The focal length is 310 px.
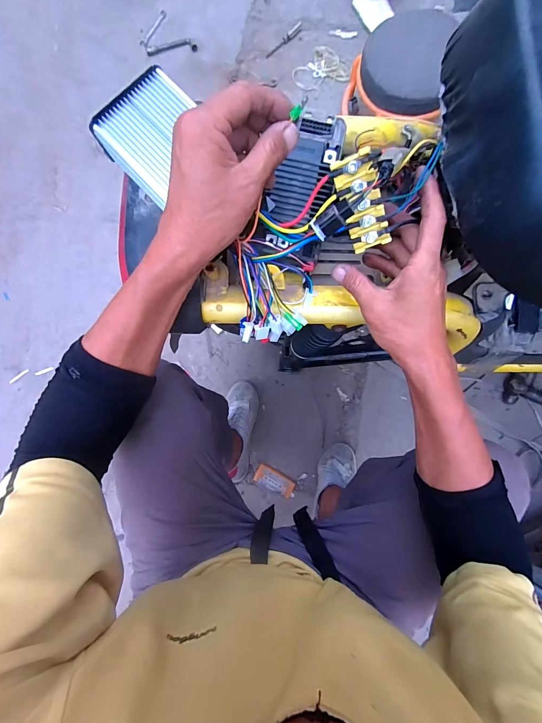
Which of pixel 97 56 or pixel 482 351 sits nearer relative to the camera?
pixel 482 351

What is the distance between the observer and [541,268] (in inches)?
9.38

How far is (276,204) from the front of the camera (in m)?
0.352

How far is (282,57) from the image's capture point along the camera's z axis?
1.041 m

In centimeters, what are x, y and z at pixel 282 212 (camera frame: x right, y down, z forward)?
(1.3, -16.6, 35.5)

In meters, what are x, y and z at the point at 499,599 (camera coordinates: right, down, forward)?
(0.204, 0.212, 0.276)

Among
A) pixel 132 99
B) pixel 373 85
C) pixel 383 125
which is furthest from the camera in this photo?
pixel 373 85

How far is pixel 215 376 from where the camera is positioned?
3.063 ft

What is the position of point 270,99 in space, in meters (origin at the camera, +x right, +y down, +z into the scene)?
(0.000, -0.194, 0.236)

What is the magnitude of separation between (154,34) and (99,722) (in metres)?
1.572

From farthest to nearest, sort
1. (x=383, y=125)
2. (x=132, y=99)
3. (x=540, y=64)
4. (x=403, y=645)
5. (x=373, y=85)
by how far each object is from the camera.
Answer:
(x=373, y=85) > (x=383, y=125) > (x=132, y=99) > (x=403, y=645) > (x=540, y=64)

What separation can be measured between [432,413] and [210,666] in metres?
0.271

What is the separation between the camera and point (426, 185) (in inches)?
10.77

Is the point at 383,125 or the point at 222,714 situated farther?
the point at 383,125

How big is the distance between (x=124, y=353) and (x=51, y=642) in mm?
207

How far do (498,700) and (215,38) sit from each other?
62.61 inches

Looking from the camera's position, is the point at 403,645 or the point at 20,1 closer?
the point at 403,645

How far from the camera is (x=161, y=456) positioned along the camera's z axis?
0.420m

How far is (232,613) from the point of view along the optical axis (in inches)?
11.07

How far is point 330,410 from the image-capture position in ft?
2.980

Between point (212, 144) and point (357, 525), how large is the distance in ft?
1.726

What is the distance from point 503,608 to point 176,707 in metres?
0.272

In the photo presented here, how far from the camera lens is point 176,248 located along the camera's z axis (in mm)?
254
